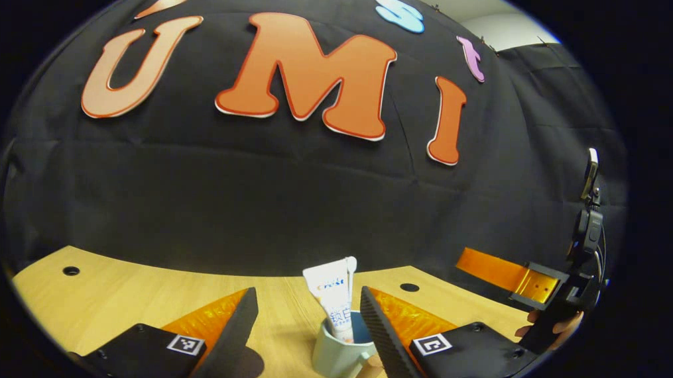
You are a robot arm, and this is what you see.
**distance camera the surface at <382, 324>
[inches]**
About 3.5 in from the camera.

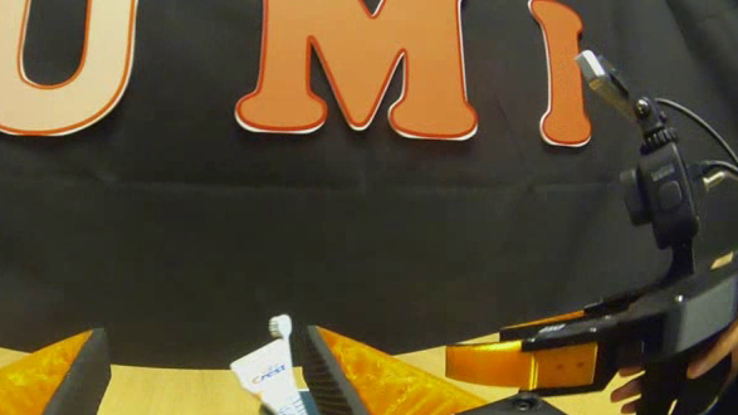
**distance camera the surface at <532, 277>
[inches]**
About 27.8 in from the camera.

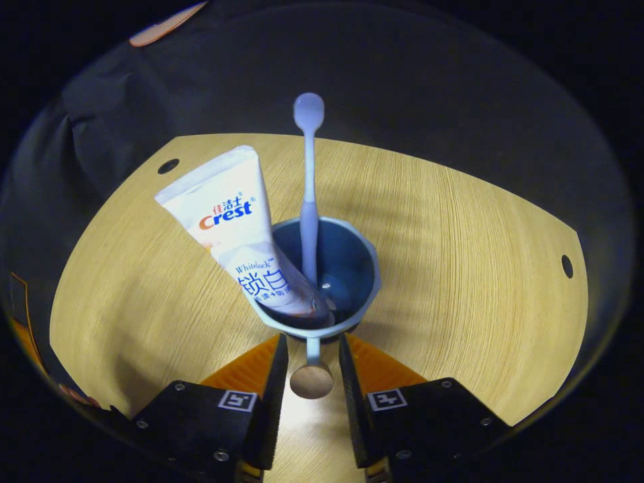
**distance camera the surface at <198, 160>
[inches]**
About 15.0 in from the camera.

